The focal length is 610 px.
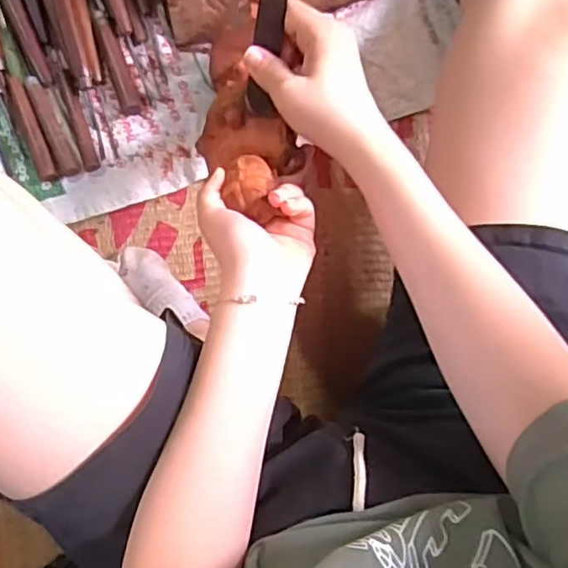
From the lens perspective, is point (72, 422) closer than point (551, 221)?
Yes

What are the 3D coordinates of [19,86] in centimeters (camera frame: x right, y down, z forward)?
(-28.2, -20.8, 62.4)

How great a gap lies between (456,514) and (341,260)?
1.107 feet

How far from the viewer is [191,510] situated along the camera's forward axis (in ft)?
1.19

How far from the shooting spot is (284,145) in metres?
0.48

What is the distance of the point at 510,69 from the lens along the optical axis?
20.56 inches

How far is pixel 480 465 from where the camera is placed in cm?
39.7

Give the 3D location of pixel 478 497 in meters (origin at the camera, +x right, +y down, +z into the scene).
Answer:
(0.109, 0.127, 0.374)

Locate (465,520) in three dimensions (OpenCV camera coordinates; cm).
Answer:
(9.8, 13.5, 35.7)

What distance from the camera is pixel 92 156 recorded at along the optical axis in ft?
2.08

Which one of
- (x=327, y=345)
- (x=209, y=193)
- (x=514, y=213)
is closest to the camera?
(x=209, y=193)

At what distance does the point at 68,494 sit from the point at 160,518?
0.198 feet

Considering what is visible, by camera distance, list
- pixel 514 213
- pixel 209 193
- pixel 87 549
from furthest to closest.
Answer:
pixel 514 213 → pixel 209 193 → pixel 87 549

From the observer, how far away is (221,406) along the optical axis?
15.34 inches

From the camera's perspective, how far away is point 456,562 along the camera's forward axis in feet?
1.11

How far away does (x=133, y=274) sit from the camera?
2.023ft

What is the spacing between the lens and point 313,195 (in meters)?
0.65

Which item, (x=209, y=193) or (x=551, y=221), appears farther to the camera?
(x=551, y=221)

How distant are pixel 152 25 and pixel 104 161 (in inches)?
5.69

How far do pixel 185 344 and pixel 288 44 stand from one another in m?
0.23

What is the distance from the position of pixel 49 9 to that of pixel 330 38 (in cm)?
35.6

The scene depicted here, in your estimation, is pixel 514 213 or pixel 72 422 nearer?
pixel 72 422

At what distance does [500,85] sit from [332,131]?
0.558 ft
